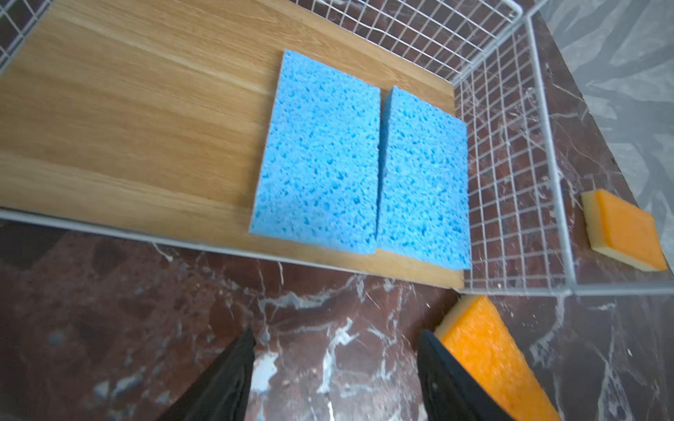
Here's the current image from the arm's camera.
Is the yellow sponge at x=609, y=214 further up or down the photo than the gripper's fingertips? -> up
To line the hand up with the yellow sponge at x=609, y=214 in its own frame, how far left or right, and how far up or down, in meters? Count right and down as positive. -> 0.332, 0.044
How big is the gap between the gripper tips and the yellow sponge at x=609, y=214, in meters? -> 0.383
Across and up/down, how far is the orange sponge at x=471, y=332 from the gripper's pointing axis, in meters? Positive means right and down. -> 0.098, 0.061
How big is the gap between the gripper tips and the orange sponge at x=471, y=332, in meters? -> 0.127
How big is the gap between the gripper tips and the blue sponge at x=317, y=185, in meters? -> 0.083
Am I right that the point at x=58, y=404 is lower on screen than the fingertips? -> yes
